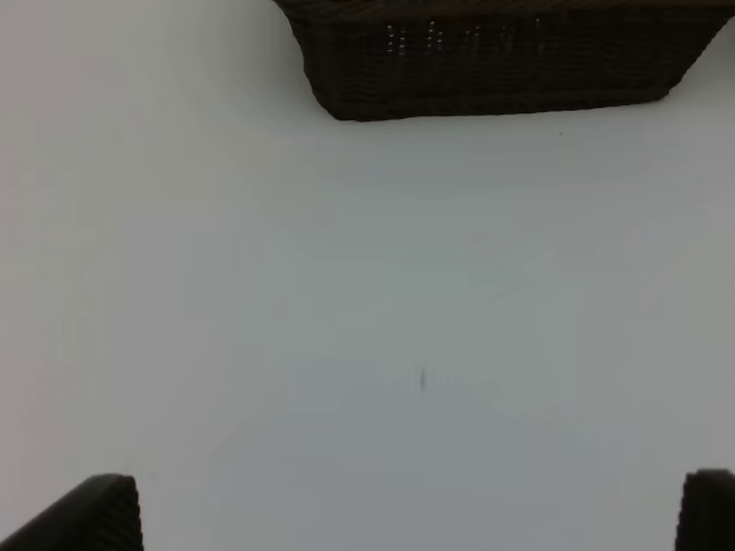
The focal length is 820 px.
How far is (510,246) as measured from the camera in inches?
18.94

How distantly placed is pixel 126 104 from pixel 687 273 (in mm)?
362

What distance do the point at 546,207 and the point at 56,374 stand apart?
29.3 centimetres

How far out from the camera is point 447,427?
0.410m

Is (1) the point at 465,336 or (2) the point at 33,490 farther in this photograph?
(1) the point at 465,336

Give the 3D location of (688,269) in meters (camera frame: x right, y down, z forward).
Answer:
(0.187, -0.003, 0.476)

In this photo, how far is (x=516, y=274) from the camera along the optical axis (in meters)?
0.469

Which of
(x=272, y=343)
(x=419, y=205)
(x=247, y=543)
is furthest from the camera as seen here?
(x=419, y=205)

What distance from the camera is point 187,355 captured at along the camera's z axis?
16.89 inches

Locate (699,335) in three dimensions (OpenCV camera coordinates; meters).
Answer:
(0.183, 0.033, 0.449)

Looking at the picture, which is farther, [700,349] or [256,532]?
[700,349]

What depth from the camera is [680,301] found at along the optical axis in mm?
462

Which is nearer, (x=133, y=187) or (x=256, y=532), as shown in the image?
(x=256, y=532)

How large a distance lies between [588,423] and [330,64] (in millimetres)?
251

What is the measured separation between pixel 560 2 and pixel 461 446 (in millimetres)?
248

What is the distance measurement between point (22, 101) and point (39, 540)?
0.491m

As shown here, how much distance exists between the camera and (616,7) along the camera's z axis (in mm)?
465

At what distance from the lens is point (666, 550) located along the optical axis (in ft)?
1.238

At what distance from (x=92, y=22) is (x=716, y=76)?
0.436 metres

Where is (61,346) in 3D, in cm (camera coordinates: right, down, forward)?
(-15.8, 3.7, 42.9)

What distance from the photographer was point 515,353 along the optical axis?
43.7 cm

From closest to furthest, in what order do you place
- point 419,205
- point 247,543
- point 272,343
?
point 247,543
point 272,343
point 419,205

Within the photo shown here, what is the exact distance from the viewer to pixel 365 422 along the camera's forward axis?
410 mm
